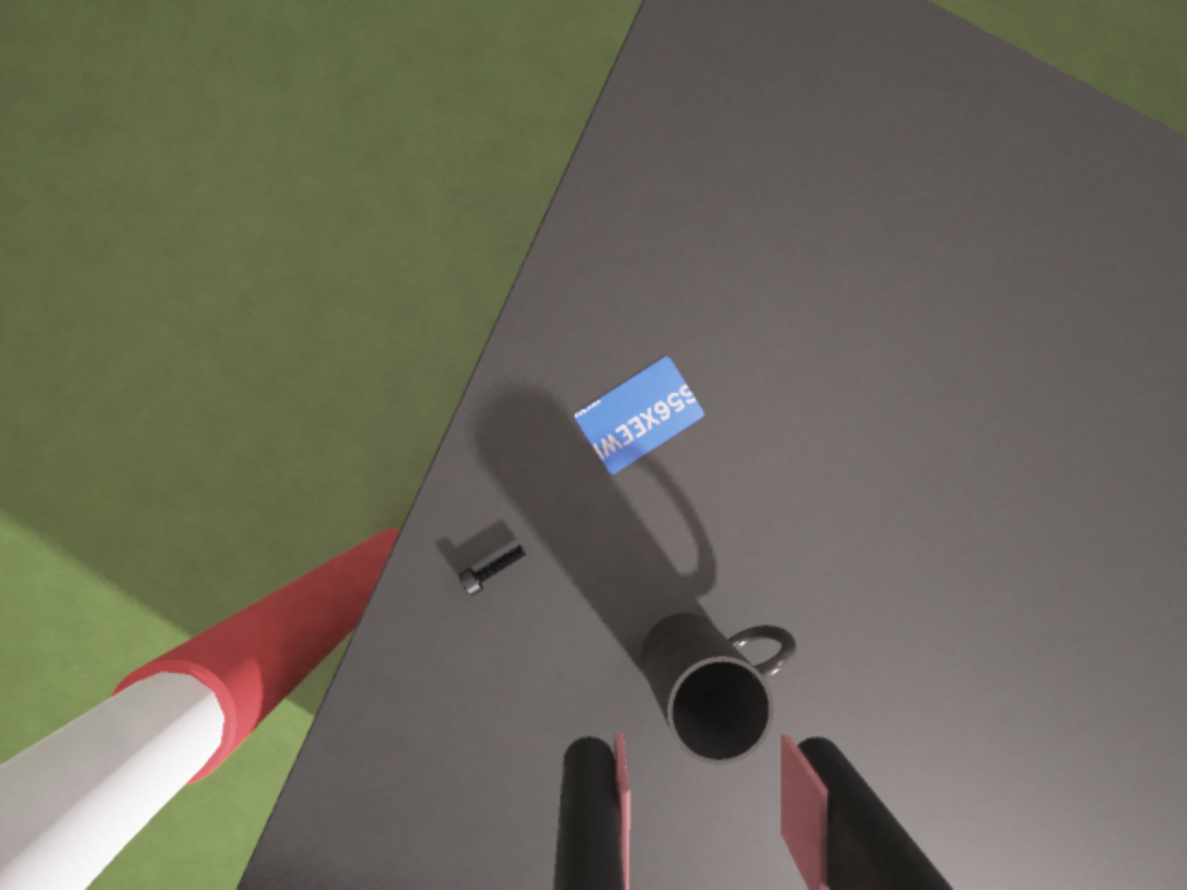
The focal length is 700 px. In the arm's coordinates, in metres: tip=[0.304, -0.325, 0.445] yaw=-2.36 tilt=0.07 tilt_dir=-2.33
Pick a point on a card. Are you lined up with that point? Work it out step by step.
Card: pixel (638, 416)
Spot straight below the gripper: (584, 538)
Offset right in the image ≈ 0.041 m
Offset up in the image ≈ 0.093 m
Image right, in the arm's axes = (cos(yaw), sin(yaw)) = (cos(-2.36), sin(-2.36)) = (-0.710, -0.704)
Image up, in the arm's axes = (-sin(yaw), cos(yaw)) = (0.704, -0.710)
Move = offset right × image right + offset up × image up = 0.041 × (-0.710, -0.704) + 0.093 × (0.704, -0.710) = (0.036, -0.095) m
Target = tip + move = (0.304, -0.325) + (0.036, -0.095) = (0.340, -0.420) m
Distance to move = √(0.036² + (-0.095)²) = 0.102 m
Lined up (within 0.02 m)? 0.102 ≥ 0.02, so no
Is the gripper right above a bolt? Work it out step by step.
Bolt: pixel (490, 570)
Spot straight below the gripper: (584, 538)
Offset right in the image ≈ -0.069 m
Offset up in the image ≈ -0.021 m
Image right, in the arm's axes = (cos(yaw), sin(yaw)) = (cos(-2.36), sin(-2.36)) = (-0.710, -0.704)
Image up, in the arm's axes = (-sin(yaw), cos(yaw)) = (0.704, -0.710)
Move = offset right × image right + offset up × image up = -0.069 × (-0.710, -0.704) + (-0.021) × (0.704, -0.710) = (0.034, 0.063) m
Target = tip + move = (0.304, -0.325) + (0.034, 0.063) = (0.338, -0.262) m
Distance to move = √(0.034² + 0.063²) = 0.072 m
Lined up (within 0.02 m)? 0.072 ≥ 0.02, so no
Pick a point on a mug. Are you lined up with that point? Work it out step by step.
Mug: pixel (714, 692)
Spot straight below the gripper: (584, 538)
Offset right in the image ≈ 0.098 m
Offset up in the image ≈ -0.114 m
Image right, in the arm's axes = (cos(yaw), sin(yaw)) = (cos(-2.36), sin(-2.36)) = (-0.710, -0.704)
Image up, in the arm's axes = (-sin(yaw), cos(yaw)) = (0.704, -0.710)
Move = offset right × image right + offset up × image up = 0.098 × (-0.710, -0.704) + (-0.114) × (0.704, -0.710) = (-0.150, 0.012) m
Target = tip + move = (0.304, -0.325) + (-0.150, 0.012) = (0.154, -0.313) m
Distance to move = √((-0.150)² + 0.012²) = 0.150 m
Lined up (within 0.02 m)? 0.150 ≥ 0.02, so no
